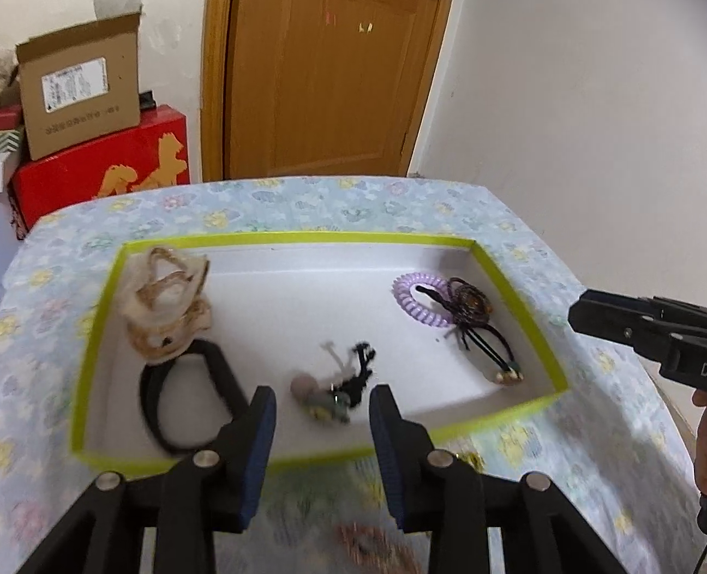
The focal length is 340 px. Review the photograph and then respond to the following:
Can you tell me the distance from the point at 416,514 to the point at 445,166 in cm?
150.1

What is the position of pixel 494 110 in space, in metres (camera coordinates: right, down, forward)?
(0.558, -0.682, 1.086)

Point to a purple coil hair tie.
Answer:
(421, 300)

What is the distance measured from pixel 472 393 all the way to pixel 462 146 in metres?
1.317

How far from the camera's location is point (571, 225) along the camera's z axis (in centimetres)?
99.0

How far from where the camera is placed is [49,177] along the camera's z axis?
16.31 inches

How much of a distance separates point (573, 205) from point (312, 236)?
1.108 metres

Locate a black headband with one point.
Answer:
[184,398]

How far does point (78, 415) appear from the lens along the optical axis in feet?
0.349

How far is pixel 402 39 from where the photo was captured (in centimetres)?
94.1

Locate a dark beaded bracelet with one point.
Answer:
[471,305]

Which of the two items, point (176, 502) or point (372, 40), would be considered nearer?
point (176, 502)

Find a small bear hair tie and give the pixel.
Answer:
(326, 395)

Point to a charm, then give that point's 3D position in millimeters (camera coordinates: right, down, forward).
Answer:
(495,357), at (95, 45, 206)

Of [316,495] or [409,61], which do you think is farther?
[409,61]

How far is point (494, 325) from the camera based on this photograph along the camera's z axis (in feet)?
0.817

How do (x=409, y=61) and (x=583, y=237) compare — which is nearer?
(x=583, y=237)

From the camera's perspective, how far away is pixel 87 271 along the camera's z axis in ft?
0.672

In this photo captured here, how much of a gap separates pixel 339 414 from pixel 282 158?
97.2 cm

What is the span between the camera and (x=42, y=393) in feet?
0.420

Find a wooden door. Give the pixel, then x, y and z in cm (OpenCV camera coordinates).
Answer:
(326, 71), at (-6.5, -65.8, 86.2)

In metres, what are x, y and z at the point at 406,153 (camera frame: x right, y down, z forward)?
(0.239, -0.585, 1.382)

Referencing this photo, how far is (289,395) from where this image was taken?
0.569 feet
